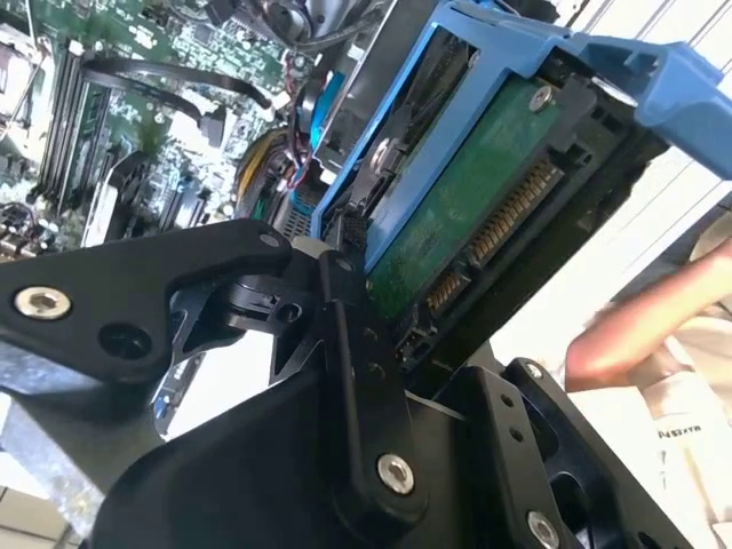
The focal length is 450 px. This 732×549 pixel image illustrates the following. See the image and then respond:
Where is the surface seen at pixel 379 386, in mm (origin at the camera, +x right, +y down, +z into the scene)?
(3, 19, 78)

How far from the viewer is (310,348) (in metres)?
0.095

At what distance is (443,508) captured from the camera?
0.233ft

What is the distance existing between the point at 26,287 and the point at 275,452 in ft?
0.140

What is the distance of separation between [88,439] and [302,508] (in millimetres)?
30

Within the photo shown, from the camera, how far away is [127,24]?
13.34 inches

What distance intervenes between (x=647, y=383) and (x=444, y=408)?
70.1 centimetres

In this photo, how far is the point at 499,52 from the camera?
0.112 metres

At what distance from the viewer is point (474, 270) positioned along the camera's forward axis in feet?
0.324

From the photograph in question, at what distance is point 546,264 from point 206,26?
1.138 feet

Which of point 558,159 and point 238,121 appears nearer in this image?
point 558,159

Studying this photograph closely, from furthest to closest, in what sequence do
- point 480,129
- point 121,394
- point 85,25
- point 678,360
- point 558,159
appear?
point 678,360
point 85,25
point 480,129
point 558,159
point 121,394

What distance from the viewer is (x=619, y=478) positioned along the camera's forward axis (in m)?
0.089

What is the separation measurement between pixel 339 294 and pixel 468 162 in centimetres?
4.5

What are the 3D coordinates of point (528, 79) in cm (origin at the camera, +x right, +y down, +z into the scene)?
(3.6, -4.3, 9.9)

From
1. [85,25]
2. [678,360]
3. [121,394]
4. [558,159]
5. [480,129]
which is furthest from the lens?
[678,360]

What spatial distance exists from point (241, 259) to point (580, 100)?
72 millimetres

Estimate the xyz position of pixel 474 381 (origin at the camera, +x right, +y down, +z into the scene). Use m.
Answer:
(0.024, 0.023, 0.098)

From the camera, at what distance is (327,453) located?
69 mm

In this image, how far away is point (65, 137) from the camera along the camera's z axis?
1.243ft

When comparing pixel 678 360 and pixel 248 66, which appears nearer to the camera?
pixel 248 66

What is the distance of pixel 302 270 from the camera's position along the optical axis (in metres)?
0.110

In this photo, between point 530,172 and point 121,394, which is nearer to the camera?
point 121,394
